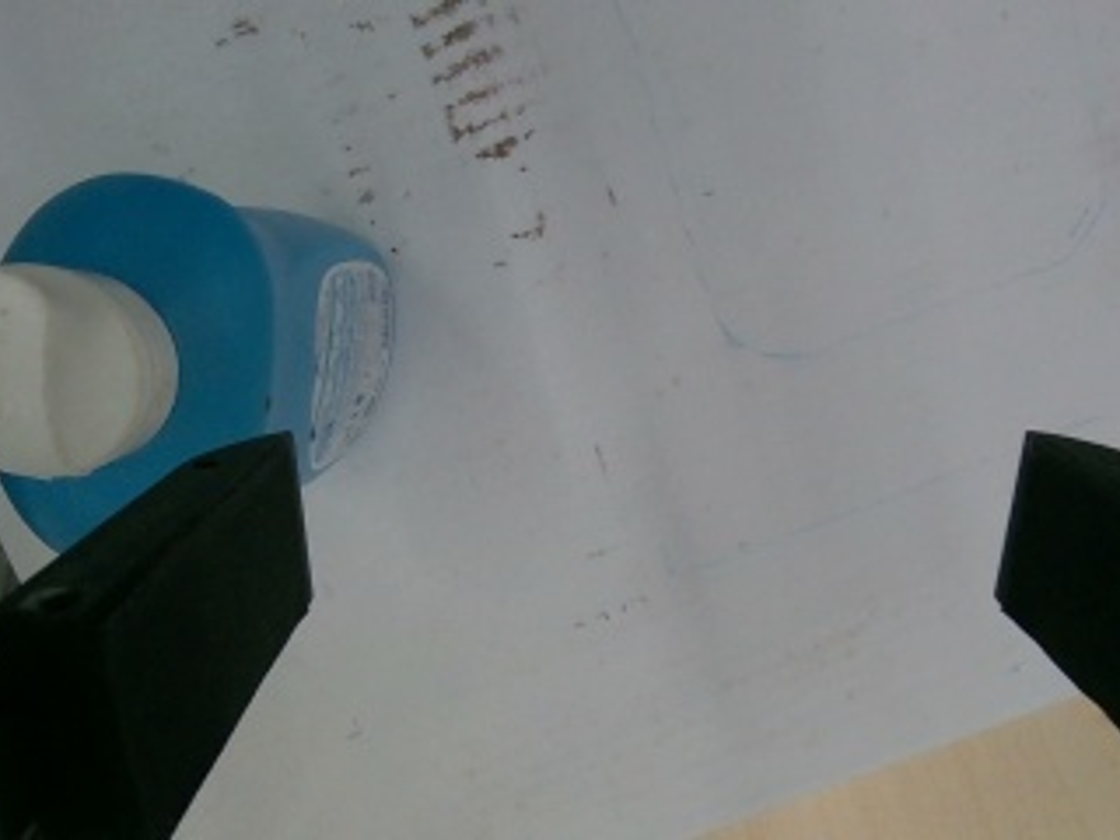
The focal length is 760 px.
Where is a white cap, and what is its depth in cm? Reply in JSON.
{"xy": [47, 341], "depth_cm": 10.7}
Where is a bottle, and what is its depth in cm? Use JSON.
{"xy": [173, 323], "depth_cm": 13.6}
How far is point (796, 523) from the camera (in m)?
0.330
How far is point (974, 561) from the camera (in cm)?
33.9
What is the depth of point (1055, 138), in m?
0.315
